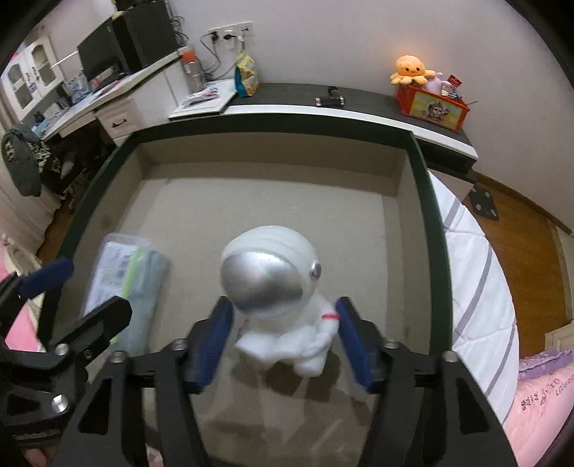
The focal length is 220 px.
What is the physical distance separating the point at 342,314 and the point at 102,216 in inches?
8.98

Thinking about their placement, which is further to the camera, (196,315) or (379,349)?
(196,315)

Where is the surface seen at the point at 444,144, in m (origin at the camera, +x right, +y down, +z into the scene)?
(0.677, -0.424, 0.673)

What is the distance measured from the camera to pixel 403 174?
0.503ft

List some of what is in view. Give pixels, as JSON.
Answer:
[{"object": "striped white bedspread", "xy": [477, 273]}]

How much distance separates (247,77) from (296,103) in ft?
0.975

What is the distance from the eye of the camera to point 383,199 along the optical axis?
174mm

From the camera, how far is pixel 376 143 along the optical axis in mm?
156

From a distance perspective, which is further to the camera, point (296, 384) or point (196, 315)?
point (196, 315)

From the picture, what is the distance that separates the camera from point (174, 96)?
0.839 metres

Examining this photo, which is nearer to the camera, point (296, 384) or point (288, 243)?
point (288, 243)

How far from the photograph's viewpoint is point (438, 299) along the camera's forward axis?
0.289 feet

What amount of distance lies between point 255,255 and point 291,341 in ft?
0.121

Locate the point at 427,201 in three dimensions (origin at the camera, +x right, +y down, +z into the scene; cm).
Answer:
(8.9, -2.7, 11.4)

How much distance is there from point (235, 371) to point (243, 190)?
0.146 metres

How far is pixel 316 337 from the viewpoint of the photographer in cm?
8.3

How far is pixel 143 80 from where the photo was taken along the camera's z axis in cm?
61.1

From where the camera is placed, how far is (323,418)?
4.17 inches
